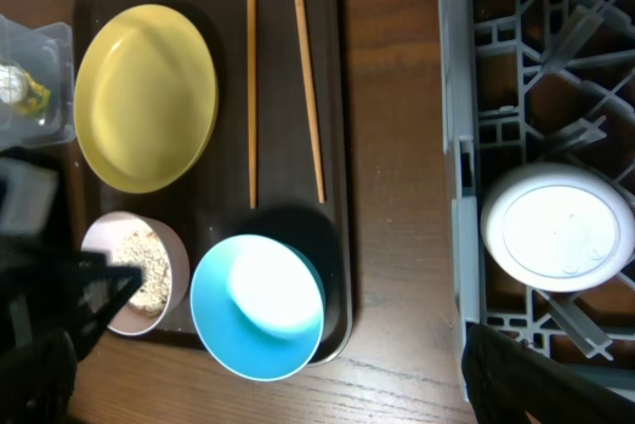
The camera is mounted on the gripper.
For a straight-on approach to the yellow plate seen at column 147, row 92, what lateral and vertical repositioning does the gripper need first? [metres]
0.119 m left and 0.019 m up
The light blue bowl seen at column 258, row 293 sideways from the fingers: how far? [metres]
0.004 m left
How far ahead of your fingertips is the light blue bowl, counting only the way the gripper faces? [metres]
0.230 m
